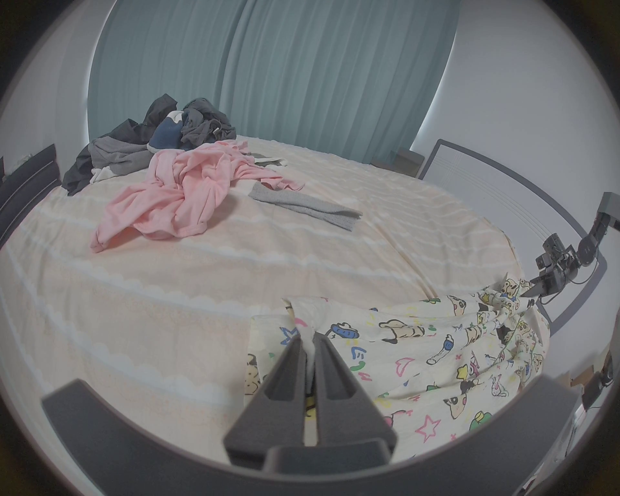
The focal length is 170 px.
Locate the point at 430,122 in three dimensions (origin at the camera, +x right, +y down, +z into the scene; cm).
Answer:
(112.0, -116.6, 110.5)

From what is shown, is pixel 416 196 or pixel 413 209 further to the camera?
pixel 416 196

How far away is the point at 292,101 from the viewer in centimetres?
100.8

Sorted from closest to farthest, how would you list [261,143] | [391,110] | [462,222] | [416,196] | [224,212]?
[224,212]
[462,222]
[416,196]
[261,143]
[391,110]

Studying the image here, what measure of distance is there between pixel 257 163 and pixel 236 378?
530 mm

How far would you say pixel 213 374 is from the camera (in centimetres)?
10.0

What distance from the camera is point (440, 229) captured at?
0.493 metres

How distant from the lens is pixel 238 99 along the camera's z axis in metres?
0.936

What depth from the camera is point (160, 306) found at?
0.122 metres

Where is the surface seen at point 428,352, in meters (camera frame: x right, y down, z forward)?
(0.109, 0.096, 0.118)

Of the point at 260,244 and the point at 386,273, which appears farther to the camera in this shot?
the point at 386,273

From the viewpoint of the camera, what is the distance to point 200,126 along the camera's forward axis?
12.69 inches

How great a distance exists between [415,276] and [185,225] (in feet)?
1.177

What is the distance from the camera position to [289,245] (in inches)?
9.28

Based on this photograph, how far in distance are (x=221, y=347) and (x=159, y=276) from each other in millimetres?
107

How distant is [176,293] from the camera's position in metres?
0.138

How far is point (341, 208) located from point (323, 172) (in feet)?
1.061

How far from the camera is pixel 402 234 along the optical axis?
1.196ft

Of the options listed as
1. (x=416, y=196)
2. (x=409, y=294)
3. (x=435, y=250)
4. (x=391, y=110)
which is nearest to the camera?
(x=409, y=294)

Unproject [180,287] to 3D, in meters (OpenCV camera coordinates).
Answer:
(-0.134, 0.041, 0.145)

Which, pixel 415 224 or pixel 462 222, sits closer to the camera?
pixel 415 224

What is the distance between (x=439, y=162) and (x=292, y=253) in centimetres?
153.9

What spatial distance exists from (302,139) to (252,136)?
0.408m
